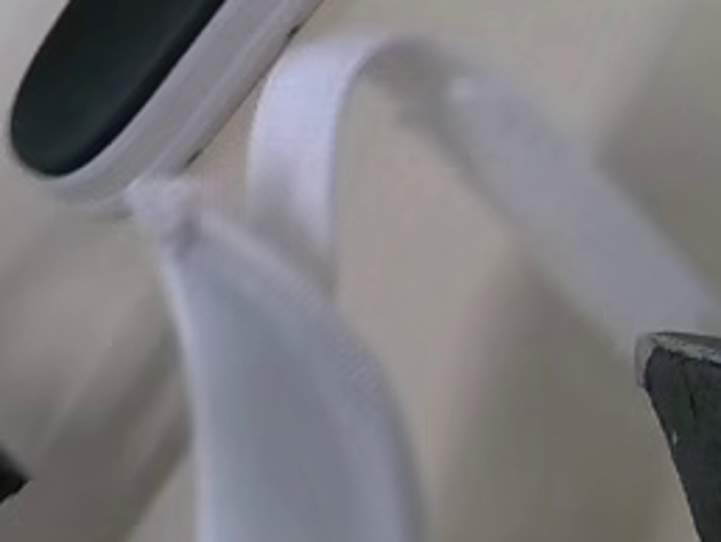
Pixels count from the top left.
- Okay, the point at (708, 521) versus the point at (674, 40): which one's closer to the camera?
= point at (708, 521)
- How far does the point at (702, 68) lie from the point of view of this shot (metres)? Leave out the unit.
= 0.208
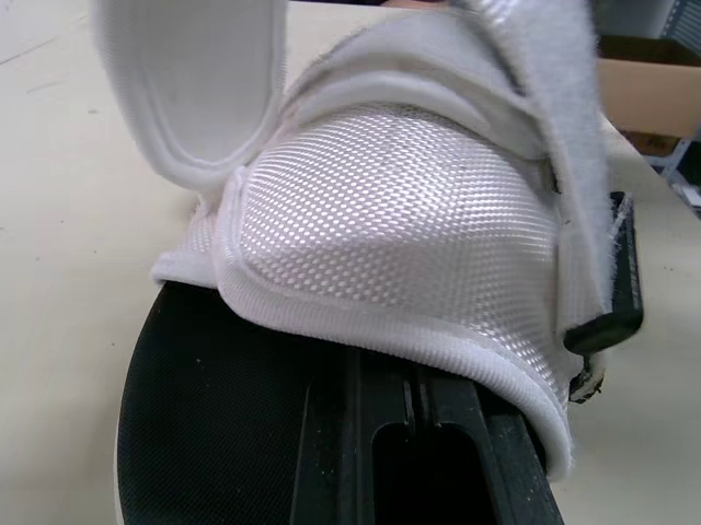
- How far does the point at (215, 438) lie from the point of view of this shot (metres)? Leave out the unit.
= 0.081
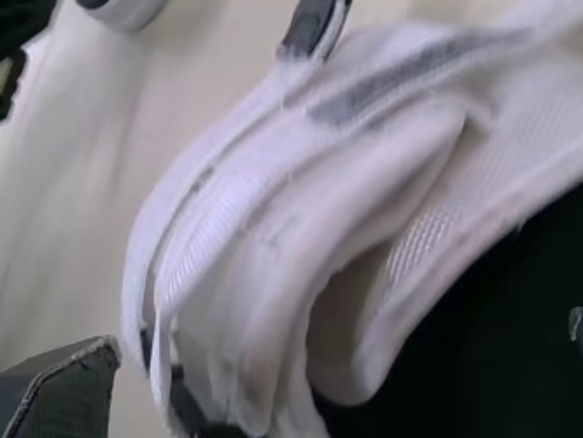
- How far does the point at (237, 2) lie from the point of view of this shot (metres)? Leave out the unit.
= 0.314
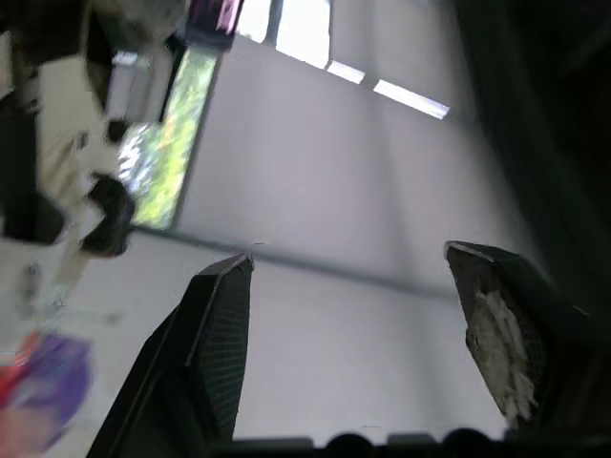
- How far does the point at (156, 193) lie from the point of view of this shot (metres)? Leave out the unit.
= 1.167
